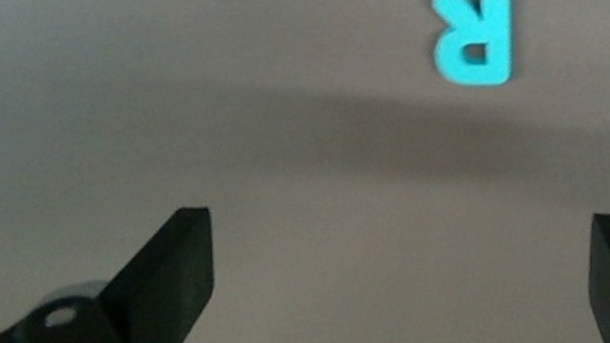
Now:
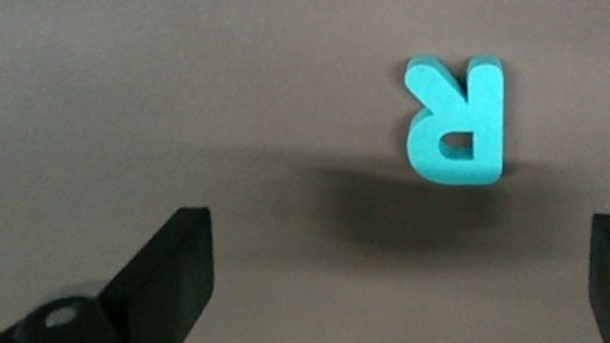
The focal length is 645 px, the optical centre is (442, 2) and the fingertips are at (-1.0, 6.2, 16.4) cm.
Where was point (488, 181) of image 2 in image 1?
[498, 82]
